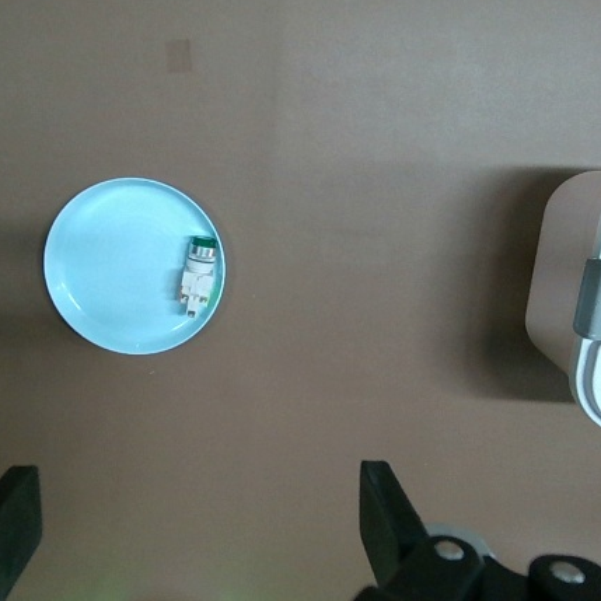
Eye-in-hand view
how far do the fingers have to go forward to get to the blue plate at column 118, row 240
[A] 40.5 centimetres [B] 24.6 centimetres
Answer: [A]
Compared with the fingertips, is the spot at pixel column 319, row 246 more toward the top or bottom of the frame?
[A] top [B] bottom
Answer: [A]
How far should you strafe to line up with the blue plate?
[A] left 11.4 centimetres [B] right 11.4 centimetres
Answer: [A]
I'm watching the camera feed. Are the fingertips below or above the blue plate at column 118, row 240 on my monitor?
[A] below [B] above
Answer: [A]
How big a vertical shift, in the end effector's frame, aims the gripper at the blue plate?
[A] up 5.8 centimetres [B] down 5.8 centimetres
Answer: [A]
